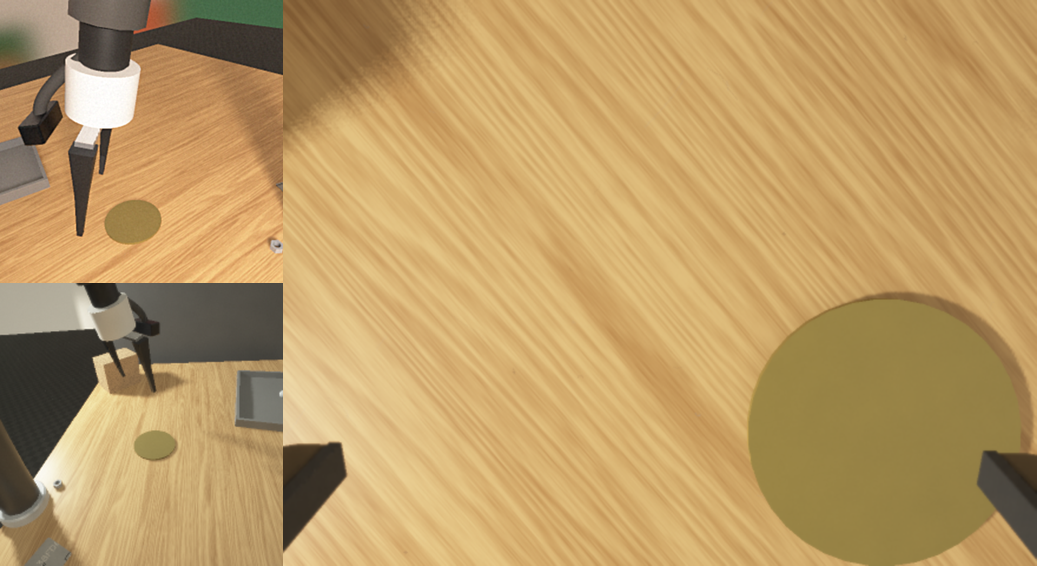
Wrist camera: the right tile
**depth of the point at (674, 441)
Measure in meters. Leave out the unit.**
0.22

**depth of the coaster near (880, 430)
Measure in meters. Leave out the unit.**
0.21

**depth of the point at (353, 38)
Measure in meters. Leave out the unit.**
0.21

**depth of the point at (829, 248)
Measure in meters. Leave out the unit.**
0.22

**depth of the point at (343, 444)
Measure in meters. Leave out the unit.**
0.22

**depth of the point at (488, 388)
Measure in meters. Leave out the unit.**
0.22

